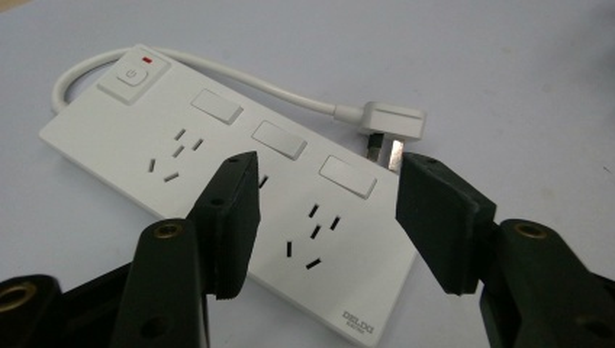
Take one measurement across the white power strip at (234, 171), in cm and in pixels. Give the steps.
Real span ≈ 21.1 cm
Edges: (94, 84), (405, 278)
Apparent span = √((405 − 94)² + (278 − 84)²) = 367 px
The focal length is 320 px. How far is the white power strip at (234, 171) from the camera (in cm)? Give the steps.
Distance = focal length × real span / apparent span = 320 × 21.1 / 367 = 18.4 cm
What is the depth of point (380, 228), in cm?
16.1
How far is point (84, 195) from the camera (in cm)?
18.9
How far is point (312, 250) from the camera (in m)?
0.156
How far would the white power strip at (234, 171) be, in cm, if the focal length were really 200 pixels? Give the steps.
Distance = focal length × real span / apparent span = 200 × 21.1 / 367 = 11.5 cm
